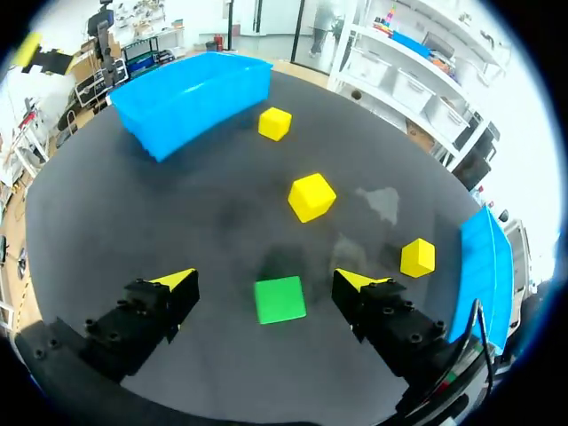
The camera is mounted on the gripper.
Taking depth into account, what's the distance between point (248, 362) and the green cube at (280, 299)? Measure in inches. 2.5 inches.
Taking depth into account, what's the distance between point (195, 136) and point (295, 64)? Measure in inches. 129.9 inches.
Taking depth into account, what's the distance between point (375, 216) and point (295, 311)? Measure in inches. 5.5 inches.
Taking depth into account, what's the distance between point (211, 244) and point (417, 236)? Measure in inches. 9.1 inches.
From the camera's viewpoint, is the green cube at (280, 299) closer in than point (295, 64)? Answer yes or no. Yes.
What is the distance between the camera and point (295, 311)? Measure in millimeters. 104 millimeters.
